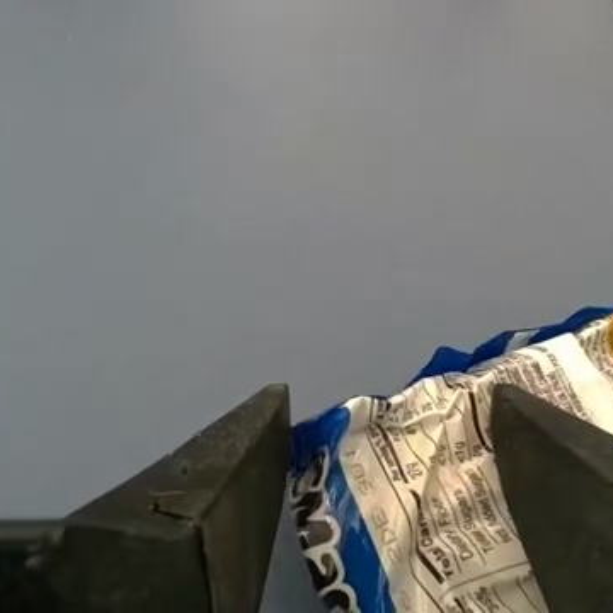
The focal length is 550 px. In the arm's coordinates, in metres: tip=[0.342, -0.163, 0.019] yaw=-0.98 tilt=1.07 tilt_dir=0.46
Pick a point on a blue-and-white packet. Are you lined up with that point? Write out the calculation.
Blue-and-white packet: at (441, 482)
Where the gripper would land if lowered vertically: (392, 407)
Error right in the picture ≈ 0.005 m
Error up in the picture ≈ -0.017 m
Picture right, in the arm's axes = (cos(yaw), sin(yaw)) = (cos(-0.98), sin(-0.98)) = (0.557, -0.830)
Picture up, in the arm's axes = (-sin(yaw), cos(yaw)) = (0.830, 0.557)
Move = error right * picture right + error up * picture up = 0.005 * (0.557, -0.830) + (-0.017) * (0.830, 0.557) = (-0.011, -0.014) m
Goal = tip + move = (0.342, -0.163) + (-0.011, -0.014) = (0.331, -0.177) m
Length of the move = sqrt((-0.011)^2 + (-0.014)^2) = 0.018 m
Lined up (within 0.02 m)? 0.018 < 0.02, so yes
